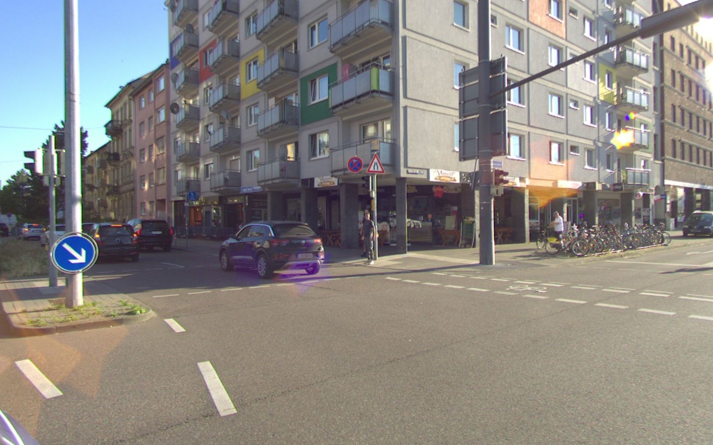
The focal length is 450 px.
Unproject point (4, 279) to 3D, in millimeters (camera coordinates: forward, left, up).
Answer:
(13044, 9994, -1556)

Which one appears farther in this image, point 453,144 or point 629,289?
point 453,144

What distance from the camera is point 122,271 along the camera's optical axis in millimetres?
15184

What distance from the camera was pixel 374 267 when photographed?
51.4ft

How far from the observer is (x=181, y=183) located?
38909mm

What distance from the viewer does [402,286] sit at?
1087 cm

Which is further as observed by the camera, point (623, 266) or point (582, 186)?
point (582, 186)

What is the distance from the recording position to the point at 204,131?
3488 centimetres

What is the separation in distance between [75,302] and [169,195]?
35.1m

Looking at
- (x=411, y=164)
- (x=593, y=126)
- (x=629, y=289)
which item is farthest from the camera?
(x=593, y=126)

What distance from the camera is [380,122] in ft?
64.6

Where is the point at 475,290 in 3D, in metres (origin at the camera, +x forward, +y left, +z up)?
(9.95, -2.66, -1.47)

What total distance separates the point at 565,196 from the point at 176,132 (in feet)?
106

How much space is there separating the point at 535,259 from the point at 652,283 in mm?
6403

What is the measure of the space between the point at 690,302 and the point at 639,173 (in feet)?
93.0

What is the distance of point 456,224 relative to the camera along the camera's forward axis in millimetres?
25016

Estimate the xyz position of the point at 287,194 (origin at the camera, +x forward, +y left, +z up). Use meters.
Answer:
(28.31, 4.35, 1.71)

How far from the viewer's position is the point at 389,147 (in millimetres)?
18100

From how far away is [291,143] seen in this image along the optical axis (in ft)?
83.6

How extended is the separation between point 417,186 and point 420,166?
3.67m

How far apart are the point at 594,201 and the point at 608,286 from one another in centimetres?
2223

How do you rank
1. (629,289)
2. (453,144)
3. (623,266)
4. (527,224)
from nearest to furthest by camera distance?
(629,289), (623,266), (453,144), (527,224)

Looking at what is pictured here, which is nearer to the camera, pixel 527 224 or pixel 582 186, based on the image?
pixel 527 224
